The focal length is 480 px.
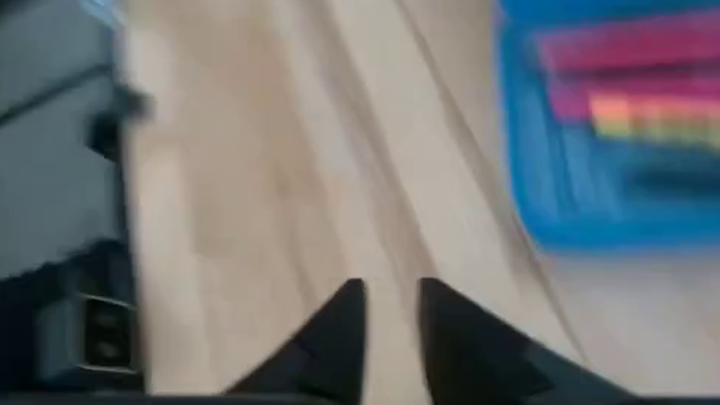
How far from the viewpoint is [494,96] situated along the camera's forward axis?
0.933 feet

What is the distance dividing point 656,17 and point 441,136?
12.4 cm

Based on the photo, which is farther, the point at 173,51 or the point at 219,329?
the point at 173,51

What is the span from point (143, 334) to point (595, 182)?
259mm

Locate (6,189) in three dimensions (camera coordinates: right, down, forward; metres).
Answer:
(-0.289, -0.010, 0.384)

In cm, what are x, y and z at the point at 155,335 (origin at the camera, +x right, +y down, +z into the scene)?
(-12.1, 7.9, 28.0)

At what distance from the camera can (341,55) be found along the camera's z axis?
1.092ft

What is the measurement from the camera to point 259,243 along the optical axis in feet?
0.942

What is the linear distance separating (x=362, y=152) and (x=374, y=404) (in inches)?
5.60

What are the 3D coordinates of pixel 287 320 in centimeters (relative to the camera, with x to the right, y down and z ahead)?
(-3.9, 6.4, 26.0)

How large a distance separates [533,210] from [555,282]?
3.7 cm

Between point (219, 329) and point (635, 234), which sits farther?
point (219, 329)

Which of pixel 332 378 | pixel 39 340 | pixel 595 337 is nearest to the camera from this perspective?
pixel 332 378

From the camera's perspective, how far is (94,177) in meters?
0.355

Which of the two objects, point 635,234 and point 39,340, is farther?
point 39,340

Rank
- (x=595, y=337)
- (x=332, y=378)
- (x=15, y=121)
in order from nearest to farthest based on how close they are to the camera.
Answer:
1. (x=332, y=378)
2. (x=595, y=337)
3. (x=15, y=121)

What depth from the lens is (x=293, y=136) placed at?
0.314 m

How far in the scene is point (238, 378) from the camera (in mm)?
253

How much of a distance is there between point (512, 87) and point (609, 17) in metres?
0.057

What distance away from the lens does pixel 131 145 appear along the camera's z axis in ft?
1.172

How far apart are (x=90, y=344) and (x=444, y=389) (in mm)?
216

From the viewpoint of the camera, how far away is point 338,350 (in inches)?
2.76

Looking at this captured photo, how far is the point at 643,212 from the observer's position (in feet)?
0.742
